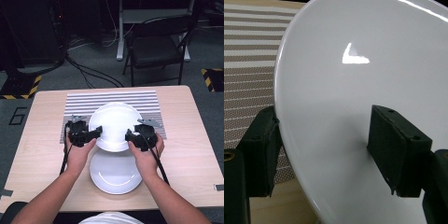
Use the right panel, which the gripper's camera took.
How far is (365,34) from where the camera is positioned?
0.508 ft

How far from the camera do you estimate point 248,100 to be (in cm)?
22.1

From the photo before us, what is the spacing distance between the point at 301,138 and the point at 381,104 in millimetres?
62

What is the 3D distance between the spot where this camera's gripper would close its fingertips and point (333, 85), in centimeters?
2.4

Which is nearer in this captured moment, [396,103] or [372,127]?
[372,127]

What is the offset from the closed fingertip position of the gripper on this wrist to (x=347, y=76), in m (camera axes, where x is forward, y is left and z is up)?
(0.016, -0.013, 0.030)

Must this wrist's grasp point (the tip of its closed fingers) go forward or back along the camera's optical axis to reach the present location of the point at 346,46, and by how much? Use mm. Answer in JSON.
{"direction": "forward", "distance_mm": 28}

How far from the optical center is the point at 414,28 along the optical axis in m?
0.177

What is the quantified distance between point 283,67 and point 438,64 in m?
0.133

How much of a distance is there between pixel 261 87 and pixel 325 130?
168mm

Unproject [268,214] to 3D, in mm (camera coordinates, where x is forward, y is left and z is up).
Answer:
(165, 57, -87)

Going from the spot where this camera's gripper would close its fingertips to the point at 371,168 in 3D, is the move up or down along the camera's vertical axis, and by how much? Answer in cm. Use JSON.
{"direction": "down", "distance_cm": 1.9}

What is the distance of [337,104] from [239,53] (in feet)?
0.682

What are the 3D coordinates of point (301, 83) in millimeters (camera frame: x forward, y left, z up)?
(105, 18, 15)

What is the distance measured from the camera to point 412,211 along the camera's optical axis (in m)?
0.094

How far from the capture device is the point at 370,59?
0.148 meters

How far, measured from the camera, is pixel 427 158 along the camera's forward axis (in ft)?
0.247

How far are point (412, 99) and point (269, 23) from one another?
26.9cm

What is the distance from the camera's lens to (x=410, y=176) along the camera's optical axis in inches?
3.04

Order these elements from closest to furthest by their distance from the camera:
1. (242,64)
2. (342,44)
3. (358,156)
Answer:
1. (358,156)
2. (342,44)
3. (242,64)

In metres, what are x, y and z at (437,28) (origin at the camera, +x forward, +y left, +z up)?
(0.184, -0.085, 0.071)

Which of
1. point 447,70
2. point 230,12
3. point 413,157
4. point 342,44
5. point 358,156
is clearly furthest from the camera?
point 230,12

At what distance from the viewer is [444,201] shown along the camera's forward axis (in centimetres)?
6.6

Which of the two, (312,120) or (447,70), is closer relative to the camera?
(312,120)

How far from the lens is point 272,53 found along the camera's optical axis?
0.279 metres

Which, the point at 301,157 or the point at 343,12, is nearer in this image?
the point at 301,157
